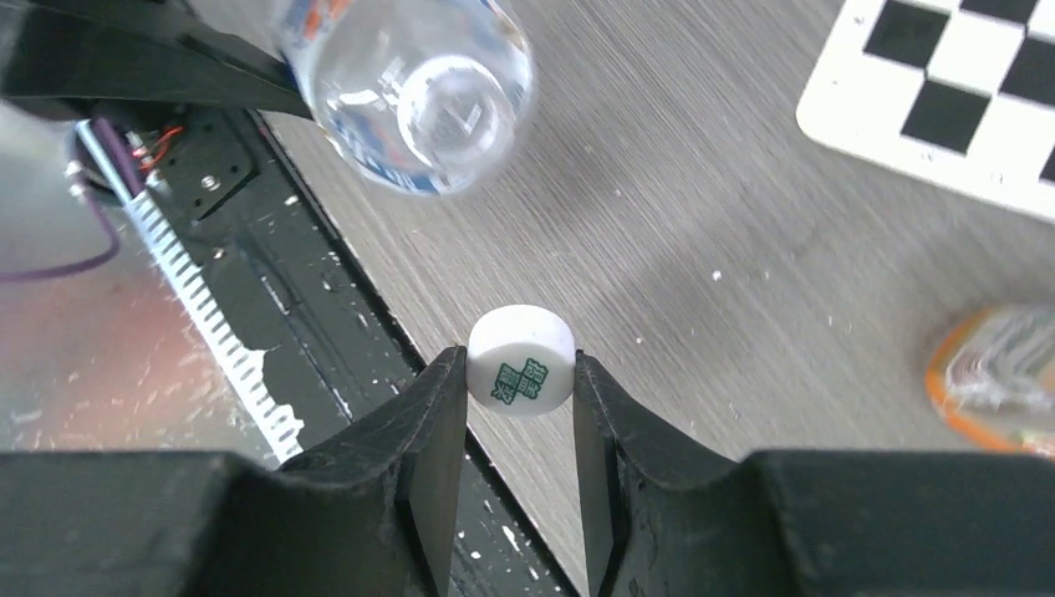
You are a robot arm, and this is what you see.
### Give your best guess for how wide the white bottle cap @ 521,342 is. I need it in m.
Maybe 0.027 m.

